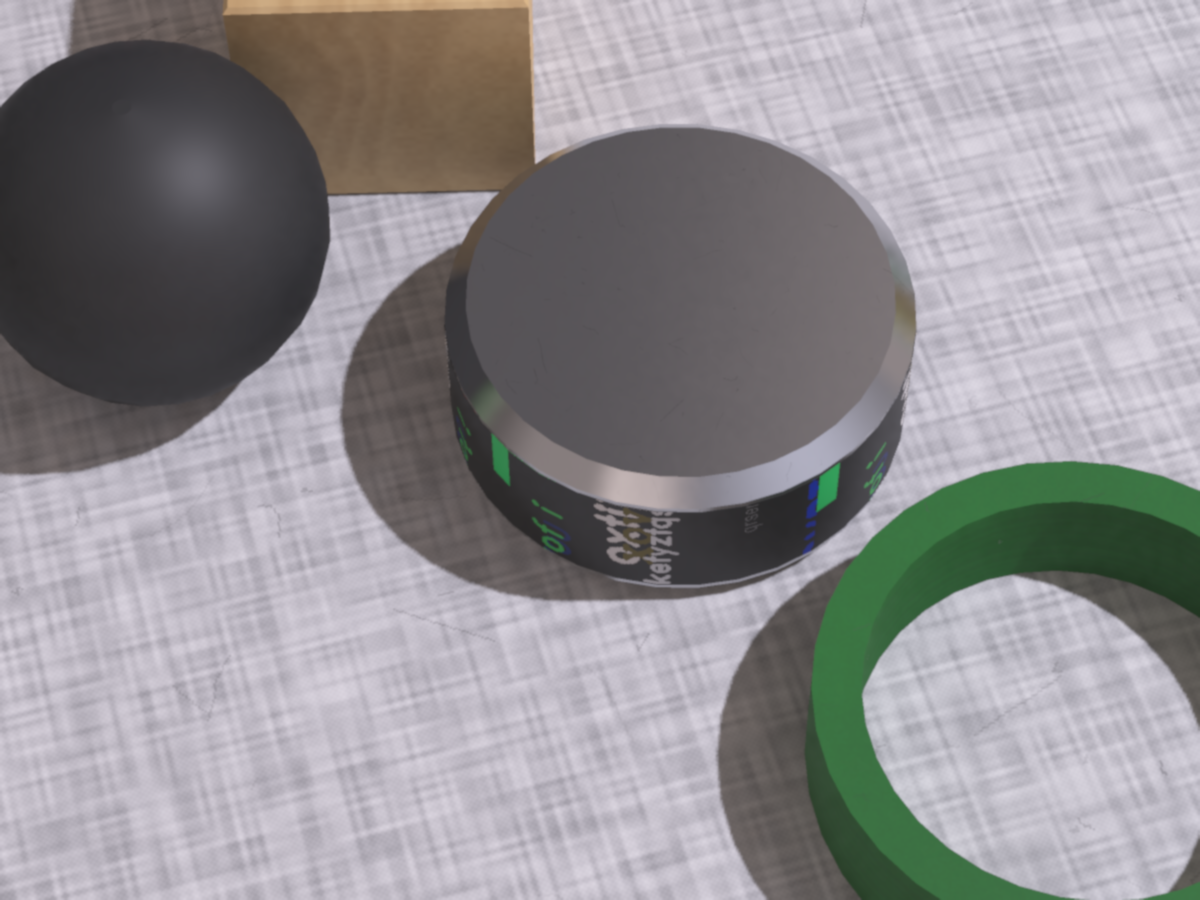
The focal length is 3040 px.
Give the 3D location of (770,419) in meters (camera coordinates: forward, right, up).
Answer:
(0.530, 0.030, 0.005)

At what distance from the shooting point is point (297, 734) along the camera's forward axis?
536 millimetres

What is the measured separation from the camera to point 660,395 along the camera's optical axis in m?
0.532

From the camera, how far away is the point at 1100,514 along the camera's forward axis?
0.536 metres

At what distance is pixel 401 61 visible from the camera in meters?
0.567

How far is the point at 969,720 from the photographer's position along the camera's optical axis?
1.761ft

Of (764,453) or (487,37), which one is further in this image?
(487,37)

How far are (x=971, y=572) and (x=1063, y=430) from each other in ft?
0.130

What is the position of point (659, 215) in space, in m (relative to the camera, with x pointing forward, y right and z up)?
(0.554, 0.011, 0.043)

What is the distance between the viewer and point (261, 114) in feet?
1.769

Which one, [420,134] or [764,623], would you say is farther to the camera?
[420,134]

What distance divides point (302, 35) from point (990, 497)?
15.2 centimetres

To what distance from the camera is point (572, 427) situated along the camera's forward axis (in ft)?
1.735

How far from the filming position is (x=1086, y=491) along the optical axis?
534 millimetres

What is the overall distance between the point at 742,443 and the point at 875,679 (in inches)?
1.99

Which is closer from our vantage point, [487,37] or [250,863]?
[250,863]

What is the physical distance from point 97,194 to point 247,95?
0.115ft

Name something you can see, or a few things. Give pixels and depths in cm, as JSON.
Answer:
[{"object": "can", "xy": [679, 354], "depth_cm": 53.7}]
